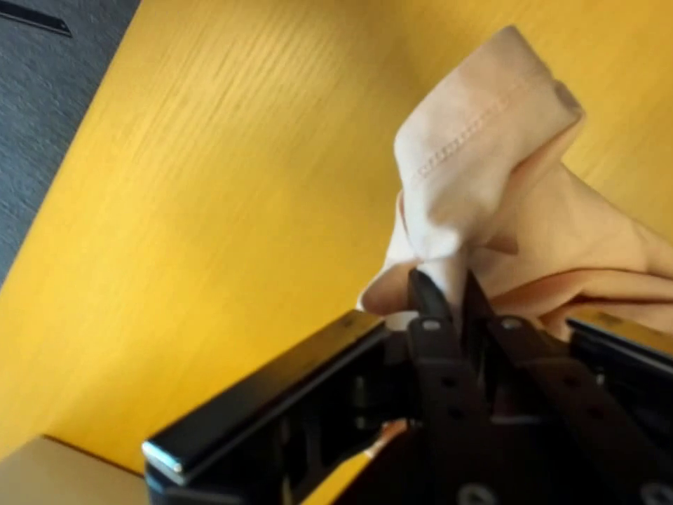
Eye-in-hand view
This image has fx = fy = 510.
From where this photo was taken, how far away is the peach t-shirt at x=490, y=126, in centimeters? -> approx. 15.4 centimeters
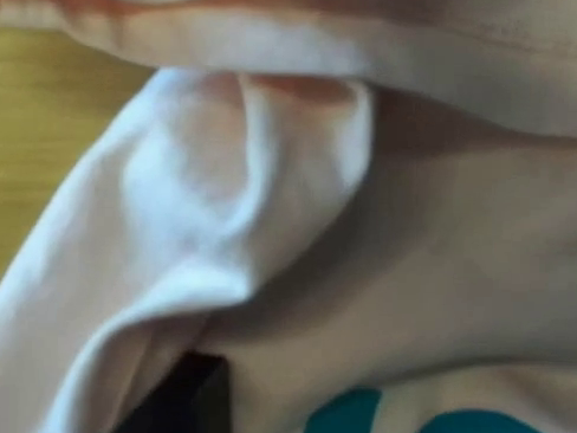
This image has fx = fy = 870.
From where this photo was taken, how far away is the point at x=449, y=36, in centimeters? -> approx. 13.9 centimeters
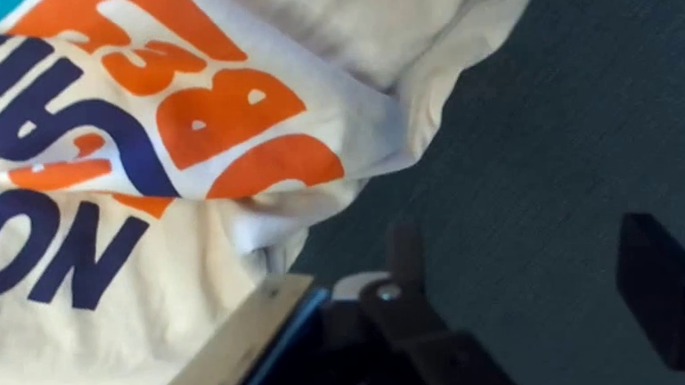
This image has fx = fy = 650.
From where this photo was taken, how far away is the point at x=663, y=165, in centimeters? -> approx. 106.9 centimeters
